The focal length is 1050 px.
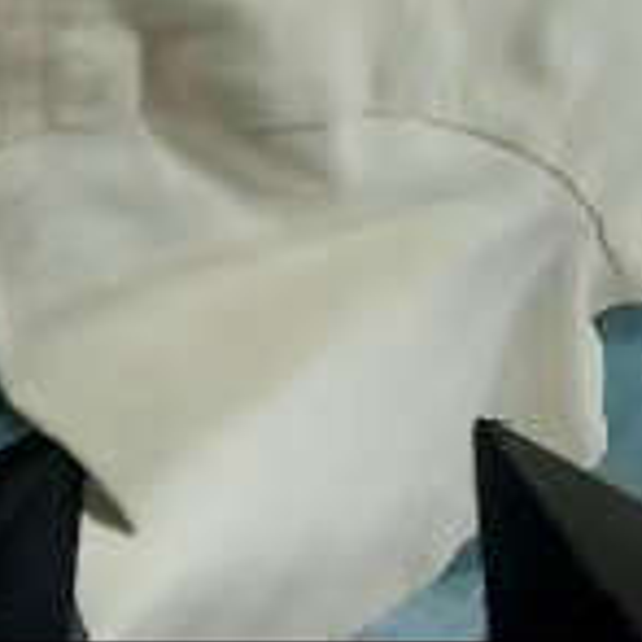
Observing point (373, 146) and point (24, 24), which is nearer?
point (24, 24)

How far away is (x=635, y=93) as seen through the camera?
0.26 metres

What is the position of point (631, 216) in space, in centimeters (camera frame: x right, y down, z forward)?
(8.8, -3.0, 29.8)

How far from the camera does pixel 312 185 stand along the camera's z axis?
190 millimetres

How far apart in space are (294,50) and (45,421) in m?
0.07

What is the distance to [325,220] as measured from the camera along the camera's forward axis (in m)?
0.20

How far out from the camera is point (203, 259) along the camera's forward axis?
7.19 inches

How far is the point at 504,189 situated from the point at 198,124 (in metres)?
0.10

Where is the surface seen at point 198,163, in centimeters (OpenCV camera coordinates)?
(-2.0, -2.5, 16.8)

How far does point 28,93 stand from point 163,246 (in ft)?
0.14

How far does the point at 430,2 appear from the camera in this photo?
0.618ft

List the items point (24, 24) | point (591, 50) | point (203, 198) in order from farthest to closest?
point (591, 50)
point (203, 198)
point (24, 24)

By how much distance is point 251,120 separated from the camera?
16.9 cm

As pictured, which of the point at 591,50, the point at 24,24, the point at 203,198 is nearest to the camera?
the point at 24,24

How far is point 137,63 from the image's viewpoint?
0.15 metres

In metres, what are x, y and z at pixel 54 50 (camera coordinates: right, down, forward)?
(-0.035, -0.036, 0.137)

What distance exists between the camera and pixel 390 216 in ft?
0.70

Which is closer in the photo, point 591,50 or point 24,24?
point 24,24

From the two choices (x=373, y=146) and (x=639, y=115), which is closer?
(x=373, y=146)

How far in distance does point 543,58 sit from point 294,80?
77 mm

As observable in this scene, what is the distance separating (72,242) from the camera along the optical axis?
15.7 cm
